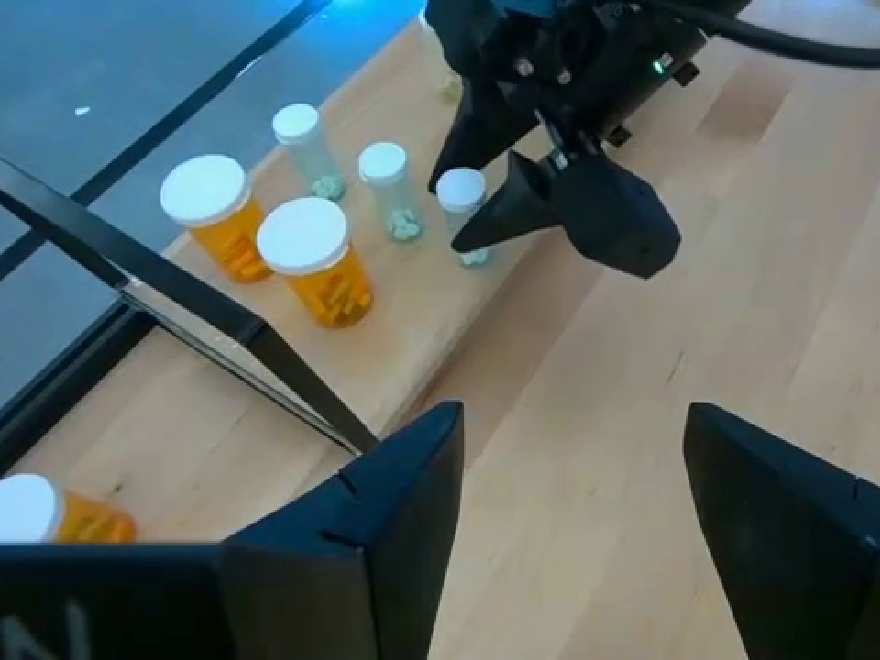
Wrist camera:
Input: From the camera's viewpoint, should the orange medicine bottle at column 24, row 512 be moved right or left to close the sideways gap to the white cap at column 208, row 186?
Output: Right.
Input: If you numbered the orange medicine bottle at column 24, row 512 and the white cap at column 208, row 186 from left to right, which would get number 1: the orange medicine bottle at column 24, row 512 or the white cap at column 208, row 186?
Output: The orange medicine bottle.
